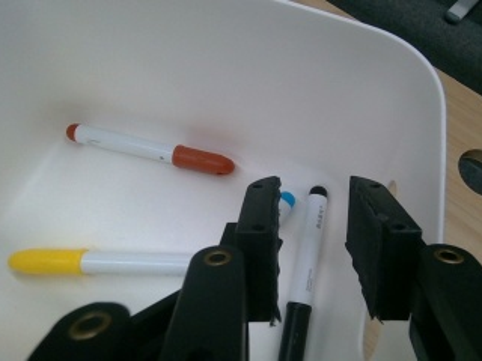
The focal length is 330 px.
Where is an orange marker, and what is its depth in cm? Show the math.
Location: (195, 160)
Opposite edges: (67, 129), (232, 168)
Apparent size = √((232 − 67)² + (168 − 129)²) = 170 px
Actual size ≈ 13.4 cm
Depth = focal length × actual size ÷ apparent size = 330 × 13.4 ÷ 170 = 26.0 cm
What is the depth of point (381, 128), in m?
0.180
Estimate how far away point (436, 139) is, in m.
0.129
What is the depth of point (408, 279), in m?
0.077
